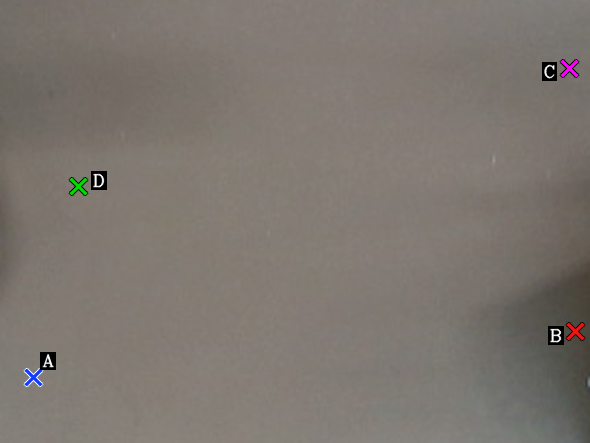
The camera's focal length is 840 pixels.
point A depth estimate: 0.470 metres
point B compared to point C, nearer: point C
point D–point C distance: 0.241 metres
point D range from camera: 0.408 metres
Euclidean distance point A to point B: 0.308 metres
